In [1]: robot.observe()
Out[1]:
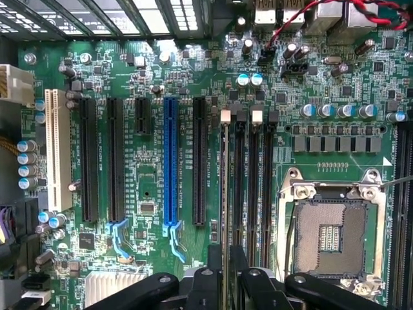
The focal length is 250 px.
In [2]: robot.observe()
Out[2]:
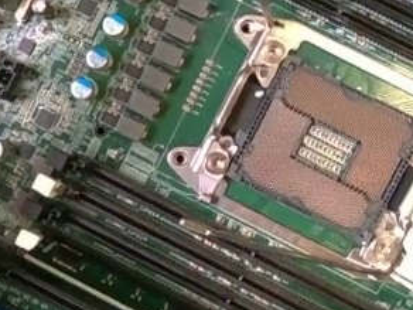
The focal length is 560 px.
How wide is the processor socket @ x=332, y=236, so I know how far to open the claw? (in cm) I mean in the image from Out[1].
A gripper closing on the processor socket @ x=332, y=236 needs an opening of about 4.9 cm.
